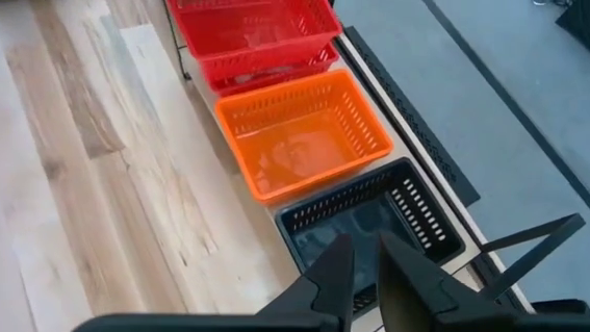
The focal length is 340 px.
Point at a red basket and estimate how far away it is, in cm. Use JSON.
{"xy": [231, 86], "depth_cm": 36.5}
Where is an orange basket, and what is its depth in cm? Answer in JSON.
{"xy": [305, 134], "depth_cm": 39.9}
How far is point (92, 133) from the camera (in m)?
0.401
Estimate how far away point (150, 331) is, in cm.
3.3
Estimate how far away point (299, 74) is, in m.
0.402
